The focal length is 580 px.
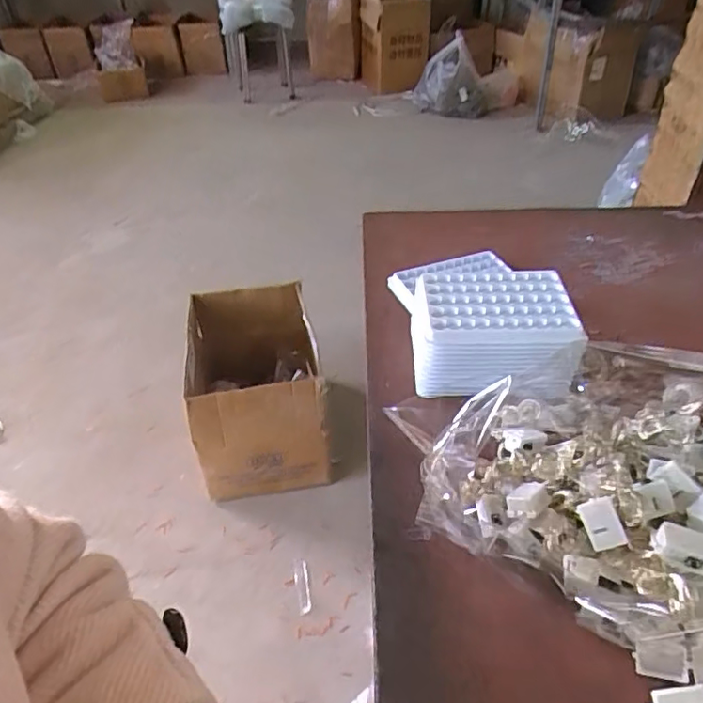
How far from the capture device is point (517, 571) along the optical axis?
0.374 metres

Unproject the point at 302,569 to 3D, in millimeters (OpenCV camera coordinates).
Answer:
(-99, 436, 1156)

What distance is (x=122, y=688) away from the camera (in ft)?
0.857

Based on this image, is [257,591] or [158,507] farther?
[158,507]

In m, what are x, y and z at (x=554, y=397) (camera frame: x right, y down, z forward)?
(0.155, 0.035, 0.440)

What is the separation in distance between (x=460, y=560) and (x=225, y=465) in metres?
0.913

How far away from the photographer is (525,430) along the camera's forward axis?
444mm

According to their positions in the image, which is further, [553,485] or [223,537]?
[223,537]

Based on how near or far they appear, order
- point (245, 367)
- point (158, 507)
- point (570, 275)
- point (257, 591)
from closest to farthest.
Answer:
point (570, 275), point (257, 591), point (158, 507), point (245, 367)

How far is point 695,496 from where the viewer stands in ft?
1.109

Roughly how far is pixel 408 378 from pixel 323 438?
74.1cm

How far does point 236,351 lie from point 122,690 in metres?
1.257

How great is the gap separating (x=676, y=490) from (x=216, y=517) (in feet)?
3.478

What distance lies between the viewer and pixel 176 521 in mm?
1250

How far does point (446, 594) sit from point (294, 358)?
0.883 m

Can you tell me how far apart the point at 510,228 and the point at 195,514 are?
90.0 cm

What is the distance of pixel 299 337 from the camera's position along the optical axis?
1439 millimetres

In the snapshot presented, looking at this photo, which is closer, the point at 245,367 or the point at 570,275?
the point at 570,275

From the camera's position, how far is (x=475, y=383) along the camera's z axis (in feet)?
1.595

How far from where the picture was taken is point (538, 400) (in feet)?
1.460

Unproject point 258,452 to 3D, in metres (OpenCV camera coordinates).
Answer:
(-0.193, 0.211, 1.202)

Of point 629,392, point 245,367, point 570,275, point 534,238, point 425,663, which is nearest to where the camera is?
point 425,663

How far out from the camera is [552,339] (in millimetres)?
454
